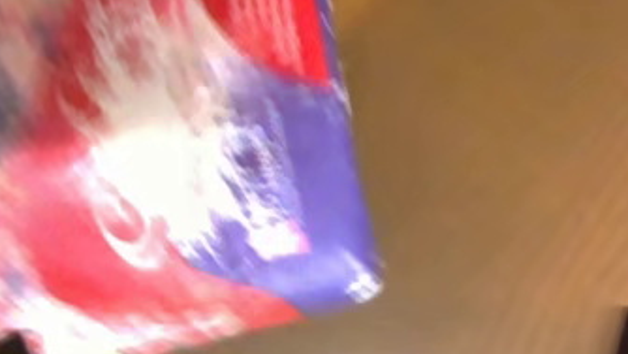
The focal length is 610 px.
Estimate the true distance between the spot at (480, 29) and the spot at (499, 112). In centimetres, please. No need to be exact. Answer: 4 centimeters
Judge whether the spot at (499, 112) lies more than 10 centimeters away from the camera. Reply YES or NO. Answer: YES
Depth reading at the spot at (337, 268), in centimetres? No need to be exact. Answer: 19 centimeters
